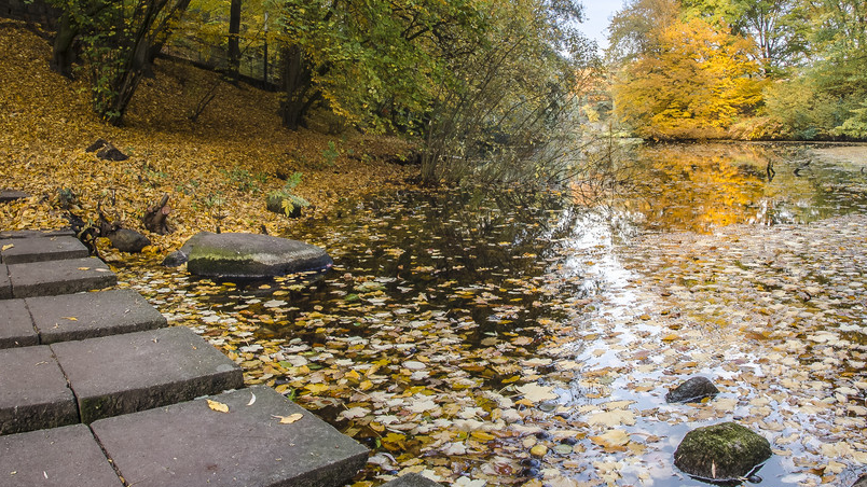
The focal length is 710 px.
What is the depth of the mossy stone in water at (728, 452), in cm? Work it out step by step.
Edge pixels: (673, 462), (769, 443)
Physical span ≈ 36.0 cm
Span in the image = √((769 − 673)² + (462 − 443)²) = 98 px
Depth = focal length × physical span ÷ span in the image = 710 × 36.0 ÷ 98 = 260.8 cm
